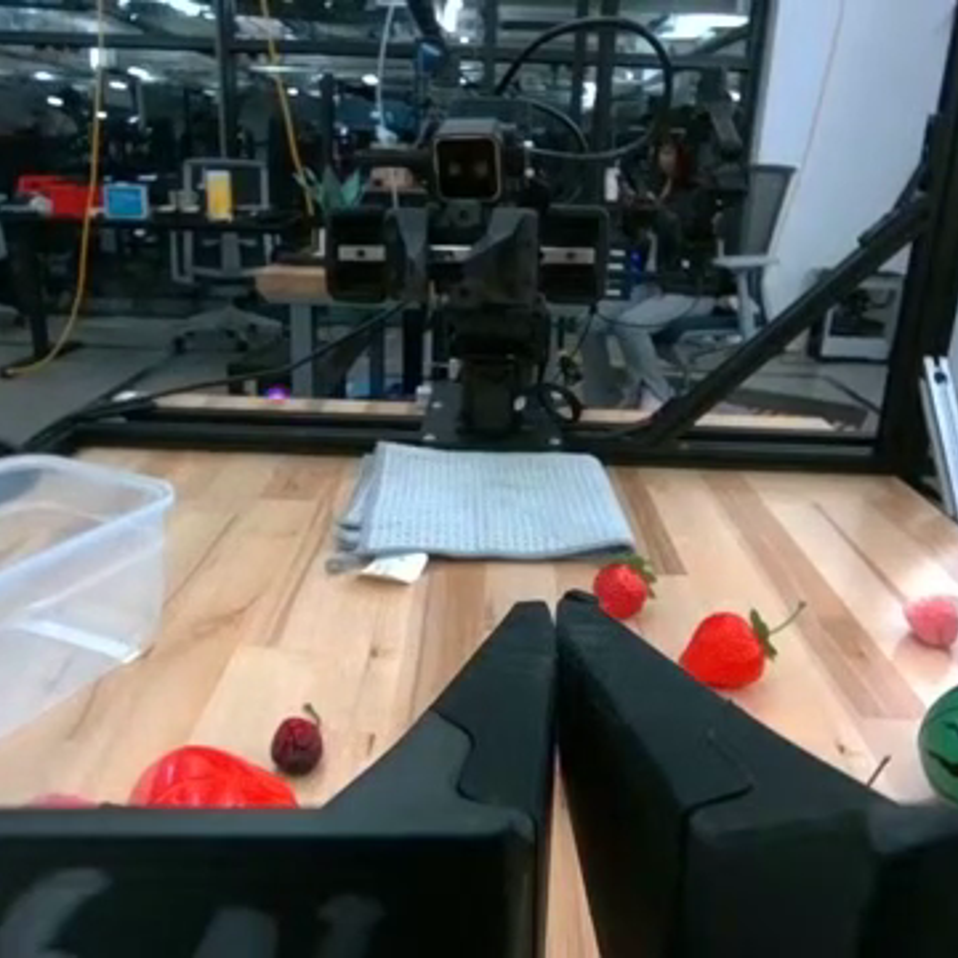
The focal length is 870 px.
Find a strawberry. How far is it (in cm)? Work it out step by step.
Position in the image: (730, 650)
Edges: (709, 617), (772, 656)
Size in the image = sqrt((772 - 709)^2 + (656 - 617)^2) = 74 px
Physical size ≈ 3.6 cm
Distance = focal length * physical size / size in the image = 870 * 3.6 / 74 = 42.3 cm
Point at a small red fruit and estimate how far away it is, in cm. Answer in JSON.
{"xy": [296, 743], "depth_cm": 37.2}
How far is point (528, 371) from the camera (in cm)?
75.5
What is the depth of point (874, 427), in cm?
83.6
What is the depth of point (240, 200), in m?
4.253
